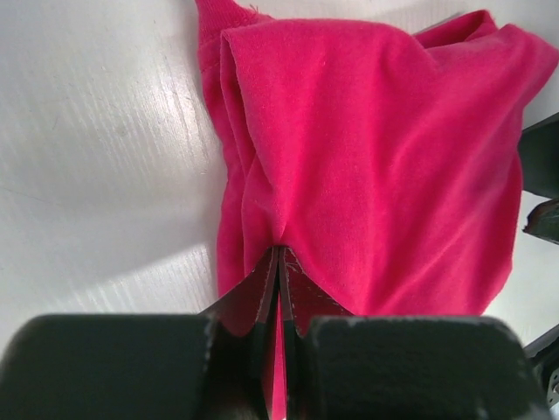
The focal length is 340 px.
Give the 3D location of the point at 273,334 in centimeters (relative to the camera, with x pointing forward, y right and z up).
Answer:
(7.0, 0.0, -2.3)

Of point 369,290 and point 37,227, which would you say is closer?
point 37,227

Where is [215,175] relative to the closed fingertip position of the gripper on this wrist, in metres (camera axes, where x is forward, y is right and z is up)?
(0.011, -0.027, 0.039)

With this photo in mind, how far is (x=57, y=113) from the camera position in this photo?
0.418ft

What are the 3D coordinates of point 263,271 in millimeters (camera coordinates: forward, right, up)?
(111, -4, -16)

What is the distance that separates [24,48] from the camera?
0.385 feet

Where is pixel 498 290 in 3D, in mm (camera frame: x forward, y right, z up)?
(175, 117, -36)

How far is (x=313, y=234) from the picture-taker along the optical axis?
0.14 meters

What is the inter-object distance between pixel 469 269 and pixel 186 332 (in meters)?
0.17

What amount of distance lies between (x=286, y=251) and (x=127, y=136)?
0.08m

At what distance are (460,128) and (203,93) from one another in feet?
0.37

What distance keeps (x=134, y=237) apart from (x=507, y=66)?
177 mm

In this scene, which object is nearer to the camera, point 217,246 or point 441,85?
point 441,85

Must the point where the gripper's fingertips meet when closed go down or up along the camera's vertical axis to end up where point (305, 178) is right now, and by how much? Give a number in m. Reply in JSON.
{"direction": "up", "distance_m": 0.034}

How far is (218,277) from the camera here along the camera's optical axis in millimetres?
166

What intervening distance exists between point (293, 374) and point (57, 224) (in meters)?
0.13

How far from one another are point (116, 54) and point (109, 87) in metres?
0.01

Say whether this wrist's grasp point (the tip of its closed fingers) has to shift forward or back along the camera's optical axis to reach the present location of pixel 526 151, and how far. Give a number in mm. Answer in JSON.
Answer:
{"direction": "forward", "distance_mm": 54}

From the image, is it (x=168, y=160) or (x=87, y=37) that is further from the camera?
(x=168, y=160)

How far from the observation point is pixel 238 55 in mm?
116

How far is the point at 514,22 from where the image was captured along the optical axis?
197 mm

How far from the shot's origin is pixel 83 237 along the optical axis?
0.476 ft

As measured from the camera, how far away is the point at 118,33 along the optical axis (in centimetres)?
12.7

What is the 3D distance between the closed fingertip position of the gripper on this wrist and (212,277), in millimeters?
43

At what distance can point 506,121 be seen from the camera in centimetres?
15.0
